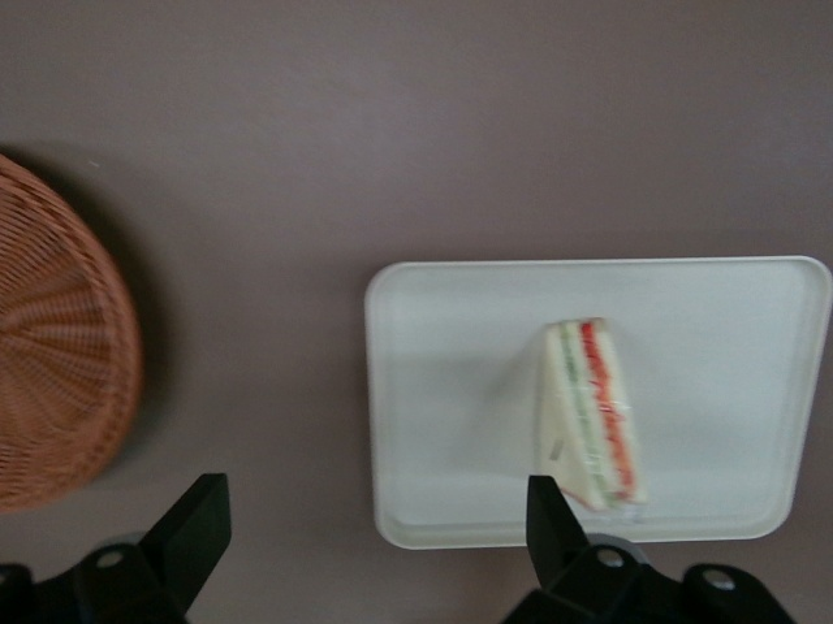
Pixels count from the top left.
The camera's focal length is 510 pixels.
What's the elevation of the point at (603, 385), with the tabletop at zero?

Approximately 4.9 centimetres.

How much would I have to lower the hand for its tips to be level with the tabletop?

Approximately 25.5 centimetres.

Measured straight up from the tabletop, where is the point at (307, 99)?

Approximately 0.0 centimetres.

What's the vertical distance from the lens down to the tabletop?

Approximately 39.9 centimetres.

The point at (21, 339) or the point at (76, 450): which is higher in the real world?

The point at (76, 450).

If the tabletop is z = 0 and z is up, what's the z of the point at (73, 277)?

Approximately 1.5 centimetres.

